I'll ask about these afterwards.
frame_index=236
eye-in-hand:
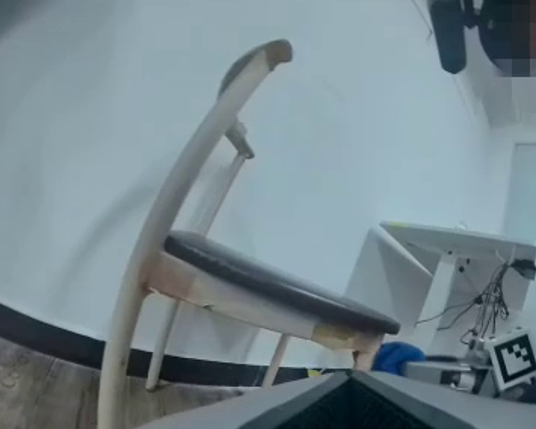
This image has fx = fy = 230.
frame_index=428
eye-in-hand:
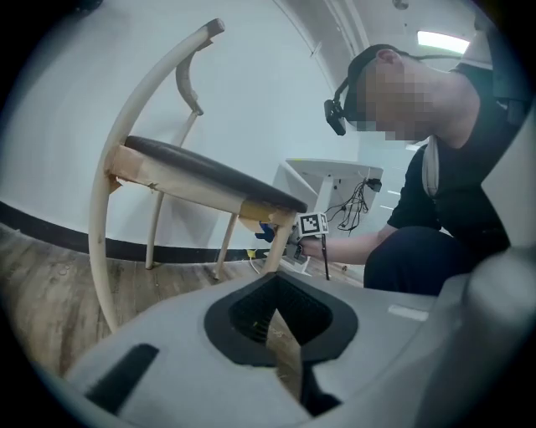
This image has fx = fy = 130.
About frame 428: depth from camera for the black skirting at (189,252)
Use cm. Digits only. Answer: 54.2
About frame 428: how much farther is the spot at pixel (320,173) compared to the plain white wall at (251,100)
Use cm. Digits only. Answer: 23.3
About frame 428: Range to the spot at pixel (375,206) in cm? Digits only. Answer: 137.0
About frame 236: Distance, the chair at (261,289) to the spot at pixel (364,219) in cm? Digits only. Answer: 76.0
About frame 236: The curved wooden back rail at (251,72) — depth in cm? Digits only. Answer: 26.8
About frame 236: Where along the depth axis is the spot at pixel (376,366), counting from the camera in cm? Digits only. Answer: 24.2
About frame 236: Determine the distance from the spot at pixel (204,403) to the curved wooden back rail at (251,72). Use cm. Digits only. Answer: 72.8
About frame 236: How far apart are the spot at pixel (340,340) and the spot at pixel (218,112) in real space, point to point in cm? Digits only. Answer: 30.5
